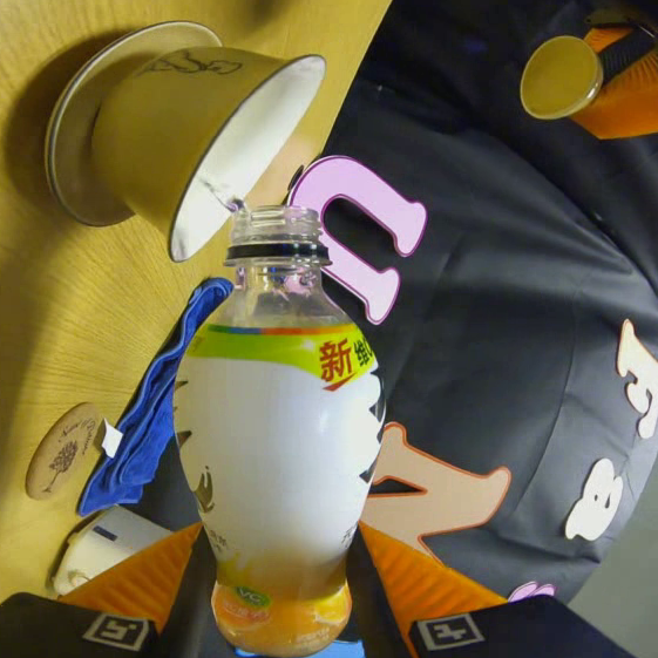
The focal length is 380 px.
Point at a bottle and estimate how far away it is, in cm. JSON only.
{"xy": [279, 385], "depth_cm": 8.0}
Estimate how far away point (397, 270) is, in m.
0.653
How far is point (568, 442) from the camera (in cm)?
64.2
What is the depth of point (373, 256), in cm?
65.7
